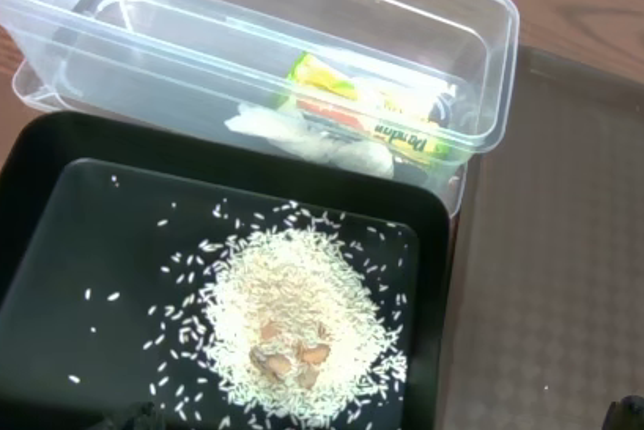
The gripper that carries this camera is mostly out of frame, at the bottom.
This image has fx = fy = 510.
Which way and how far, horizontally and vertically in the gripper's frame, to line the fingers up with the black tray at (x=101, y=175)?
19.0 cm left and 3.7 cm down
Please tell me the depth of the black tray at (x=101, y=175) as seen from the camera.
34.3 cm
